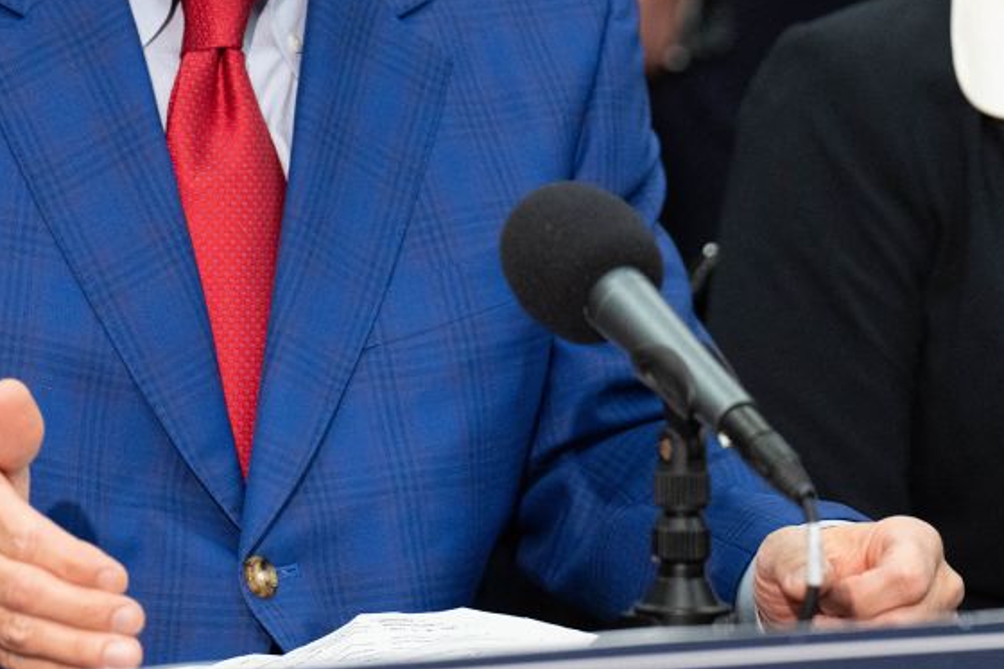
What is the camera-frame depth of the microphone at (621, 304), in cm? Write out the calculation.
Opposite edges: (518, 203), (816, 499)
Real span across the line of sight ≈ 17.5 cm
Apparent span = √((816 − 518)² + (499 − 203)²) = 420 px
Focal length ≈ 12950 px
Depth = focal length × real span / apparent span = 12950 × 17.5 / 420 = 539.6 cm
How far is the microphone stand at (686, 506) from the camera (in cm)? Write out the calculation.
Opposite edges: (693, 418), (664, 626)
Real span across the line of sight ≈ 8.7 cm
Apparent span = √((693 − 664)² + (626 − 418)²) = 210 px
Depth = focal length × real span / apparent span = 12950 × 8.7 / 210 = 536.5 cm
